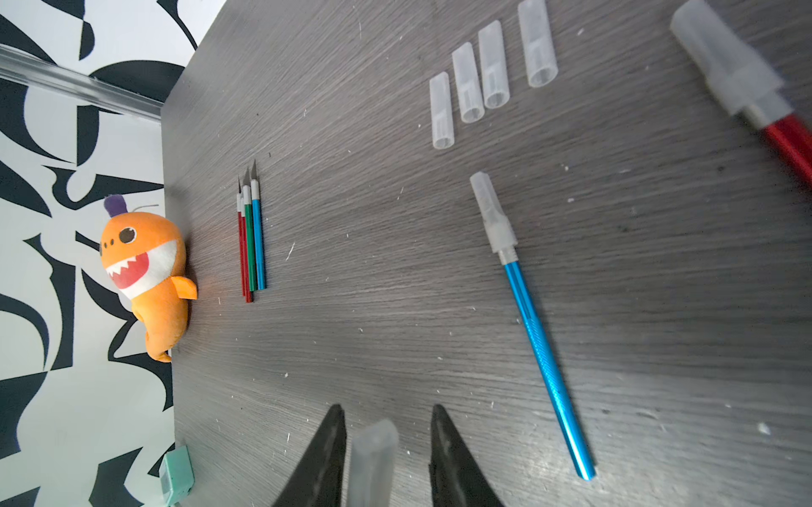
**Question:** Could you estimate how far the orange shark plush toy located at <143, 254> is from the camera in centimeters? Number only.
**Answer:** 41.7

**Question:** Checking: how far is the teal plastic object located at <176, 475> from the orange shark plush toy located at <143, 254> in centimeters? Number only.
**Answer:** 34.0

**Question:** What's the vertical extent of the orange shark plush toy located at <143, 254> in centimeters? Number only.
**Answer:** 9.7

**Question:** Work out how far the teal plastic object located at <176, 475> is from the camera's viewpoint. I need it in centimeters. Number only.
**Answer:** 46.1

